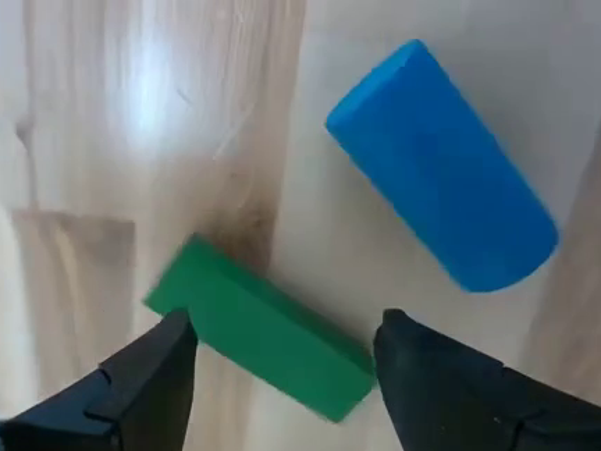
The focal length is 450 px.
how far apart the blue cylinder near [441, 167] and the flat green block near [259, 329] It comes to 6.9 cm.
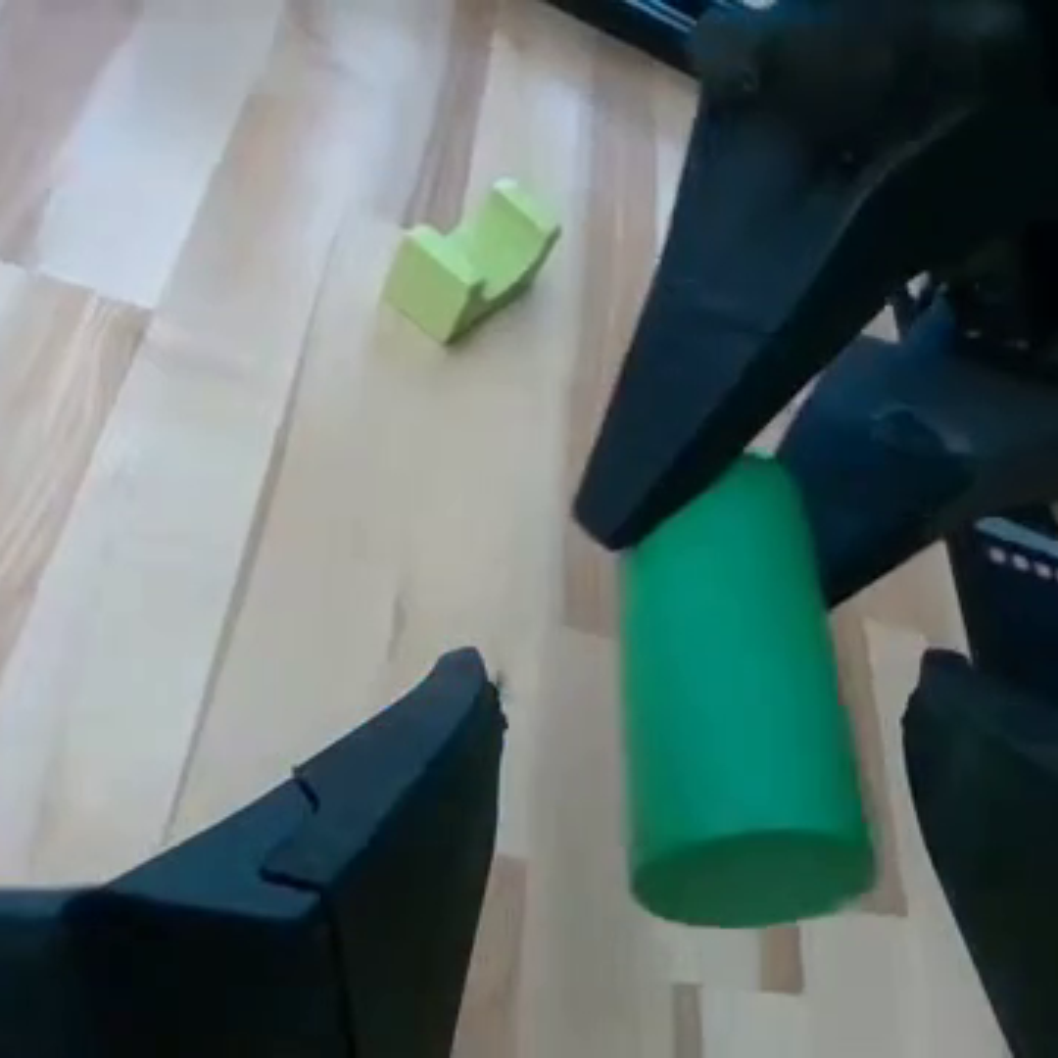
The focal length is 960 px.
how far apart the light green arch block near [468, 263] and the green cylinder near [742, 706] It comes to 24.5 cm.
